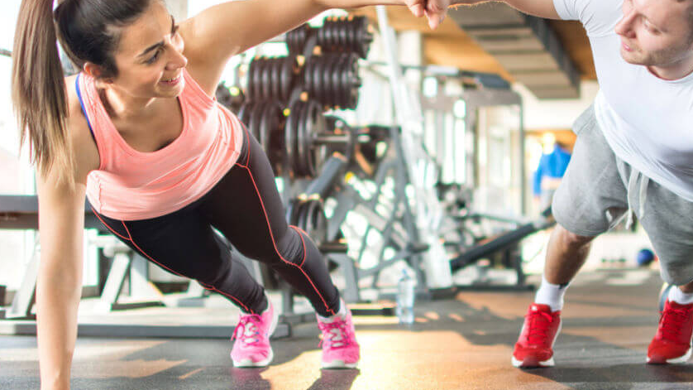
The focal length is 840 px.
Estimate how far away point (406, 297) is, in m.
3.992
